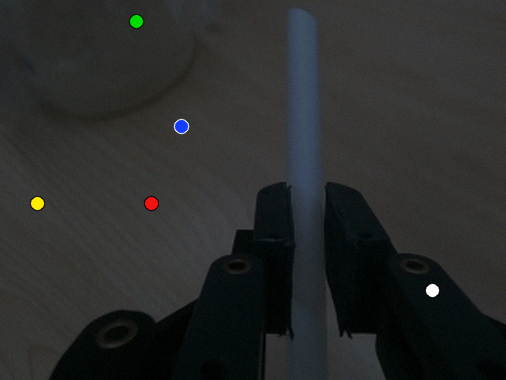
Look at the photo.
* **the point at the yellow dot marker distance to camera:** 232 millimeters.
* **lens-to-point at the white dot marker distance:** 61 millimeters.
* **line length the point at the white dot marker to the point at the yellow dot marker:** 243 millimeters.
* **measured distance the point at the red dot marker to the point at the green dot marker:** 109 millimeters.
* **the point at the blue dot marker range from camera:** 249 millimeters.
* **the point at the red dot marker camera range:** 216 millimeters.
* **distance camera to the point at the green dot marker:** 210 millimeters.
